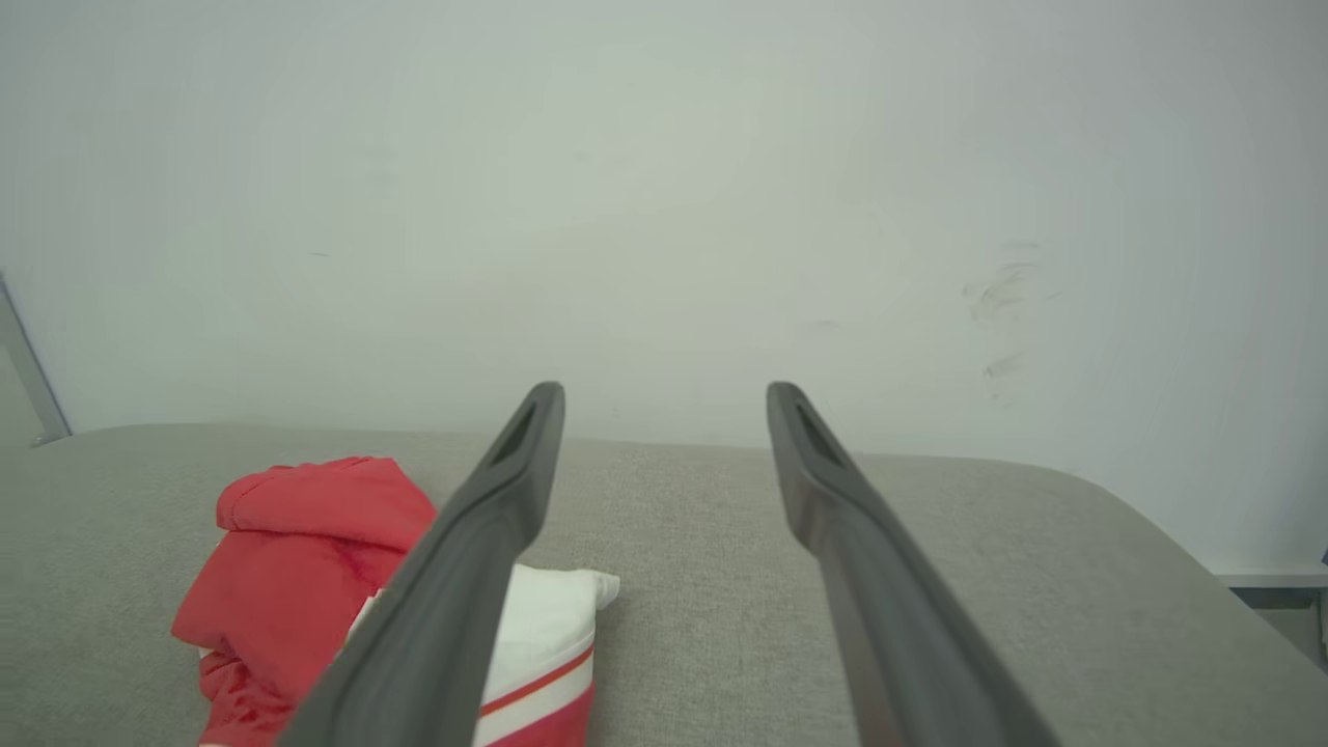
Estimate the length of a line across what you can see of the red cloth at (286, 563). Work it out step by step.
True size ~ 16.0 cm
Edges: (200, 683), (363, 458)
Size in the image = sqrt((363 - 200)**2 + (683 - 458)**2) = 278 px
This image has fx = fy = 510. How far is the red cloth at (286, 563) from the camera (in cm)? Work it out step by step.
Distance = focal length * true size / size in the image = 510 * 16.0 / 278 = 29.4 cm
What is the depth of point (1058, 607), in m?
0.290
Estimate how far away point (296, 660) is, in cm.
22.7
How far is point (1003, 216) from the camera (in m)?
0.554
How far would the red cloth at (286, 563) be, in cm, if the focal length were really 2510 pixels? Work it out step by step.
Distance = focal length * true size / size in the image = 2510 * 16.0 / 278 = 144.5 cm
